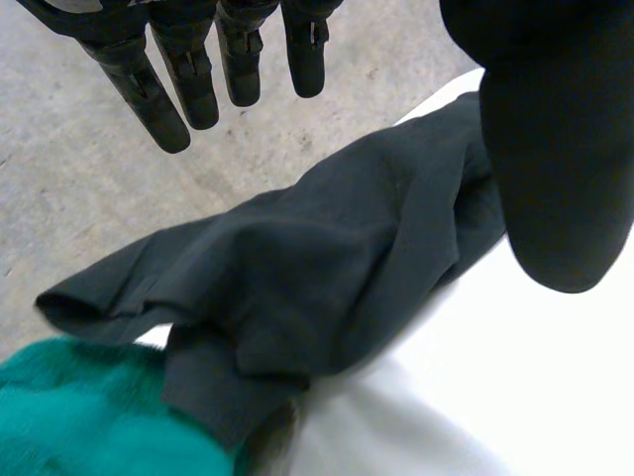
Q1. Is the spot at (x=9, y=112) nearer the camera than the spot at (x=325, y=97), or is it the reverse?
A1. the spot at (x=9, y=112)

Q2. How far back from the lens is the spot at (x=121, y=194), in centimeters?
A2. 53 centimeters

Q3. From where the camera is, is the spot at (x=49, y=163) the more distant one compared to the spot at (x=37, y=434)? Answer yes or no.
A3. yes

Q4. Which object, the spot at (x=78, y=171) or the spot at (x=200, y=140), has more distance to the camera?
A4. the spot at (x=200, y=140)

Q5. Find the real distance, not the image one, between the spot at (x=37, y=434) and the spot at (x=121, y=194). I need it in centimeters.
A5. 40 centimeters

